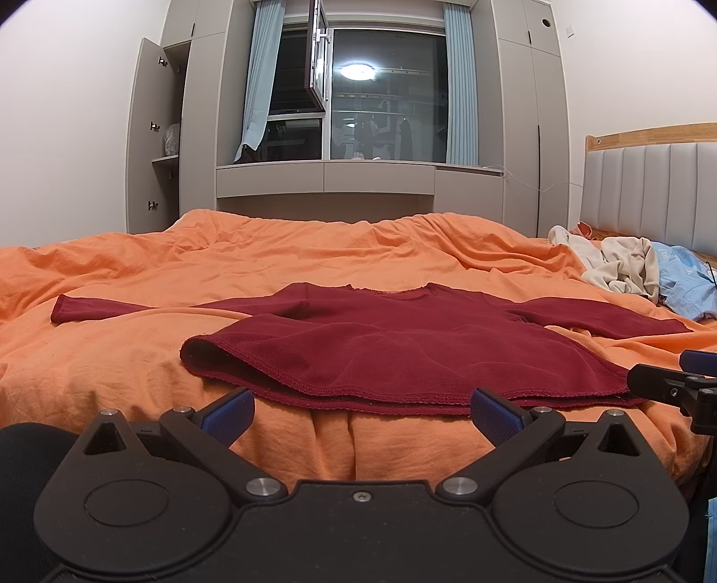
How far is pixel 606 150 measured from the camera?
49.21 inches

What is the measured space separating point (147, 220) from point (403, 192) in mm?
1676

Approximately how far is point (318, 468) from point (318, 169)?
1.921 metres

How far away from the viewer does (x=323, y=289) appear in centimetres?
64.1

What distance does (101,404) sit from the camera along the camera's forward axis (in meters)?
0.166

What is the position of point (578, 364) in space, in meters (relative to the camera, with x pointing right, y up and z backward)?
(0.201, -0.052, -0.263)

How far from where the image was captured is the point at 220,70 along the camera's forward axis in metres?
1.601

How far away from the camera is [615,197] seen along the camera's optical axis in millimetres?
1198

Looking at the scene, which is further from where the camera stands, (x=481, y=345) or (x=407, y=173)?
(x=407, y=173)

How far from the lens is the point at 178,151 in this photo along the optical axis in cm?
183.0

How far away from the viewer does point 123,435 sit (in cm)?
6.9

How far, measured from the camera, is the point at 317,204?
2058mm

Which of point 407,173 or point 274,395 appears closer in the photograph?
point 274,395

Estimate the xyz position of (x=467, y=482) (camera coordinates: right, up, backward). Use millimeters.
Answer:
(22, -36, -61)

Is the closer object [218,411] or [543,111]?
[218,411]

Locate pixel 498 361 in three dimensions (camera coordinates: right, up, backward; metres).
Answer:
(0.116, -0.045, -0.269)

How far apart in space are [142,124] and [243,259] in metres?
1.563

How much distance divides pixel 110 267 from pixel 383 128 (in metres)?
2.512

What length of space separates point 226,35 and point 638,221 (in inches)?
101.69

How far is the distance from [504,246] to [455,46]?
7.027 ft

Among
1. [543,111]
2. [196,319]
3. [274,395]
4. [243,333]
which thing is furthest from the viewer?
[543,111]

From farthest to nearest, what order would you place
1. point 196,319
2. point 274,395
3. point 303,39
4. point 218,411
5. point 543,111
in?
point 303,39 → point 543,111 → point 196,319 → point 274,395 → point 218,411

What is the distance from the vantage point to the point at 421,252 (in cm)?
106.0
